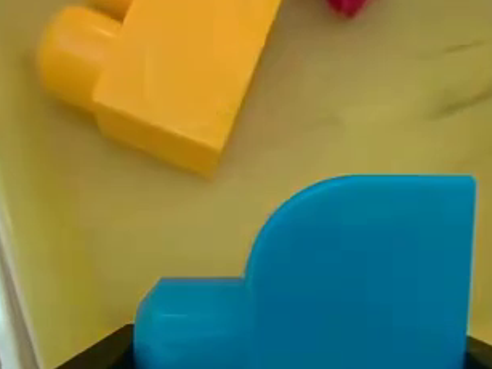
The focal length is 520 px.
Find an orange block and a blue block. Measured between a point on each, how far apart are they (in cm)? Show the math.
Orange block: at (167, 48), depth ≈ 13.8 cm
Blue block: at (358, 353), depth ≈ 8.6 cm
Offset in the image plane ≈ 8.2 cm
Depth offset = 13.8 − 8.6 = 5.2 cm
Distance = √(offset in the image plane² + depth offset²) = √(8.2² + 5.2²) = 9.7 cm
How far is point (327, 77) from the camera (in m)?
0.183
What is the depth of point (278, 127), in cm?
17.9
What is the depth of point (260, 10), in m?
0.141
